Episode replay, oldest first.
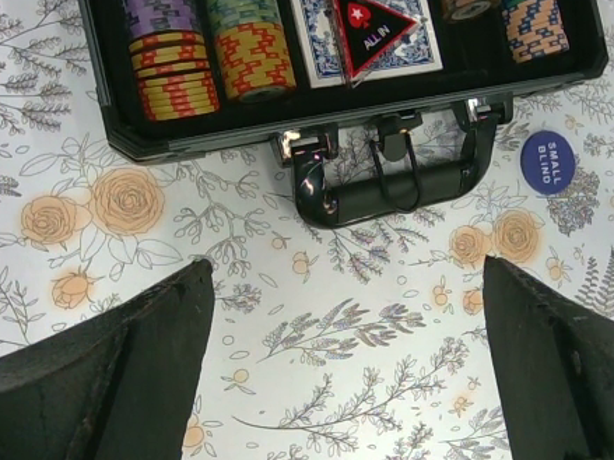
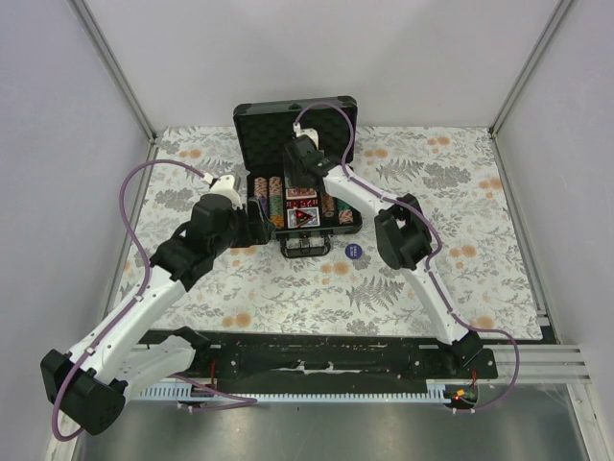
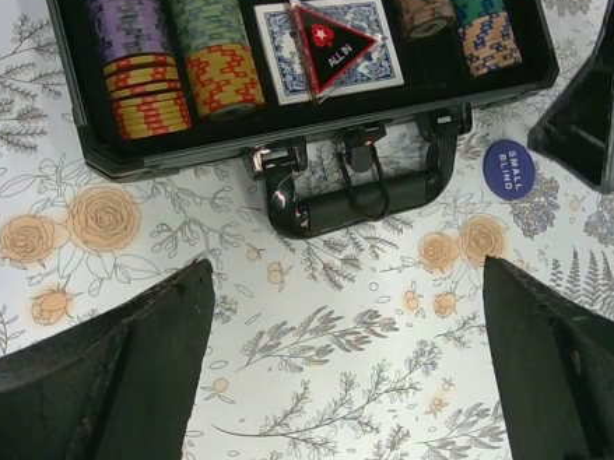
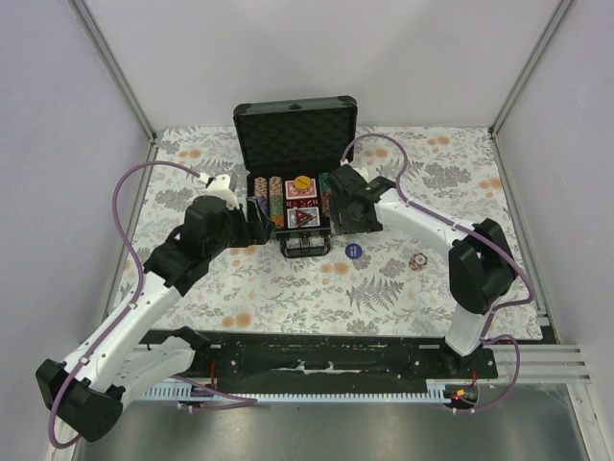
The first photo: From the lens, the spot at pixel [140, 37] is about 279 millimeters away.
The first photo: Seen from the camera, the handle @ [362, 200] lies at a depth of 331 millimeters.
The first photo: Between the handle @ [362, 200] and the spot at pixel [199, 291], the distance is 204 millimeters.
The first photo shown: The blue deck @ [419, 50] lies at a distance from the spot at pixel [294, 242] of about 145 millimeters.
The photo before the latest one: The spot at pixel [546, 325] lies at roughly 97 millimeters from the camera.
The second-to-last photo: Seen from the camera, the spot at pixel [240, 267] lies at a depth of 351 millimeters.
